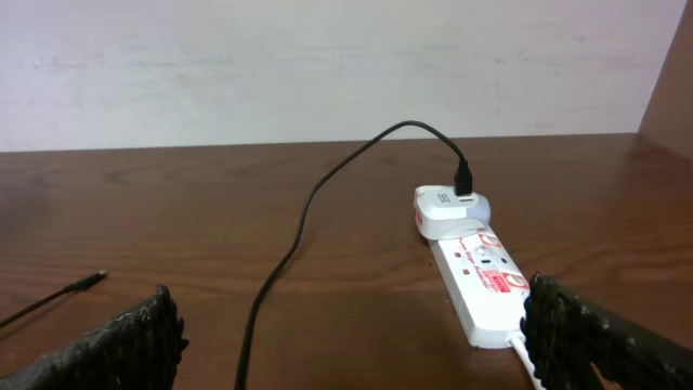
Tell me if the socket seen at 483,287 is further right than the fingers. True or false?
true
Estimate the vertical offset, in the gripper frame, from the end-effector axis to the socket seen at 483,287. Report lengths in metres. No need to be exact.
The gripper should go 0.12 metres down.
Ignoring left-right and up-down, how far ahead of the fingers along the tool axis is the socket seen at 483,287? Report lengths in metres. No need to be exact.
Still 0.16 metres.
